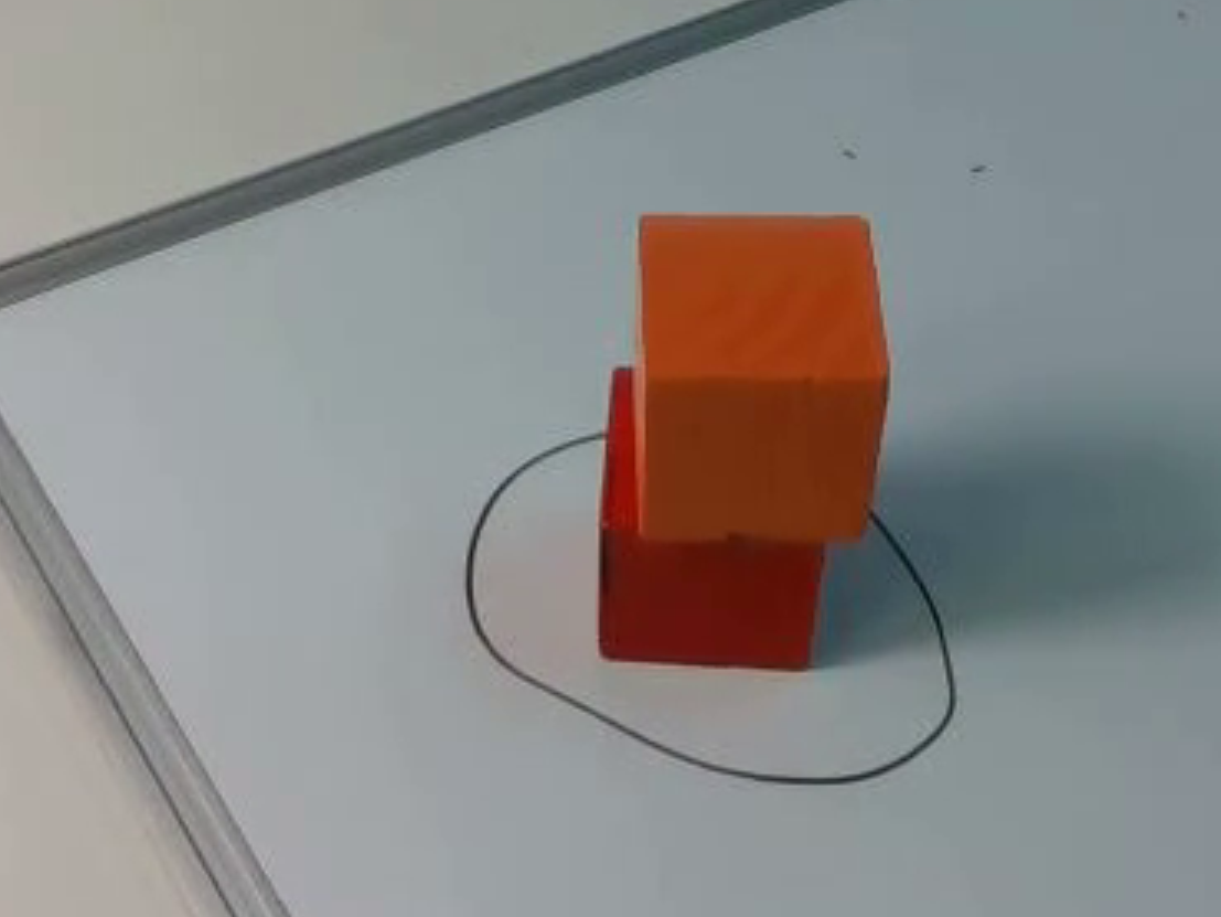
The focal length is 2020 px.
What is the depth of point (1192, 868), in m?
0.441
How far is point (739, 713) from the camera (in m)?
0.469
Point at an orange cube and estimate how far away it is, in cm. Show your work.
Pixel: (762, 395)
Opposite edges: (762, 216), (762, 537)
Apparent size = 537 - 216 = 321 px
Physical size ≈ 6.8 cm
Depth = focal length * physical size / apparent size = 2020 * 6.8 / 321 = 42.8 cm
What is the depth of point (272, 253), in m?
0.581
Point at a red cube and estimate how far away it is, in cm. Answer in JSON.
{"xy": [703, 604], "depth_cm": 46.1}
